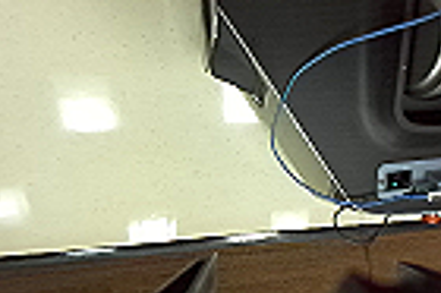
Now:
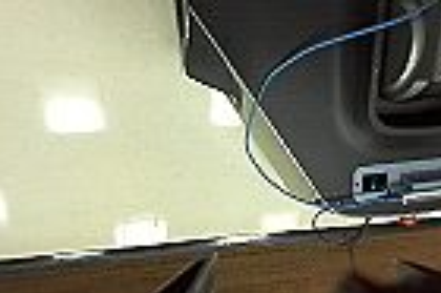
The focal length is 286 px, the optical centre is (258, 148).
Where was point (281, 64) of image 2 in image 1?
[310, 61]
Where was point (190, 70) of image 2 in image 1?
[215, 70]
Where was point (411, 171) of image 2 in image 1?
[436, 168]
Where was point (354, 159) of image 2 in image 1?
[379, 155]
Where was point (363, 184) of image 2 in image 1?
[388, 181]
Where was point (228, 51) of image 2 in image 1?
[255, 51]
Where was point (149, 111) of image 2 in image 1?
[169, 110]
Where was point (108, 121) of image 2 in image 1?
[129, 119]
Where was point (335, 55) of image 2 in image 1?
[363, 51]
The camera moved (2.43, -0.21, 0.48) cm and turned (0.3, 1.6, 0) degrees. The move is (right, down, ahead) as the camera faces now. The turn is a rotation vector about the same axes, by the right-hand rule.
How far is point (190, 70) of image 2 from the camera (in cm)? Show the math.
In image 1: (215, 70)
Lens distortion: small
Without the rotation = (215, 70) rotated by (-0.3, -1.6, 0) degrees = (207, 71)
Parallax in x = 207 - 190 = 17 px
Pixels from centre = 207 - 258 = -51 px
Depth = (focal length * move right - pixels from centre * move ahead) / parallax = (286 * 2.43 - (-51) * 0.48) / 17 = (694.98 - (-24.48)) / 17 = 719.46 / 17 = 42.3 cm
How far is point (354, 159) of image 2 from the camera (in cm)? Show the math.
In image 1: (379, 155)
Lens distortion: small
Without the rotation = (379, 155) rotated by (-0.3, -1.6, 0) degrees = (370, 156)
Parallax in x = 370 - 354 = 16 px
Pixels from centre = 370 - 258 = 112 px
Depth = (focal length * move right - pixels from centre * move ahead) / parallax = (286 * 2.43 - 112 * 0.48) / 16 = (694.98 - 53.76) / 16 = 641.22 / 16 = 40.1 cm
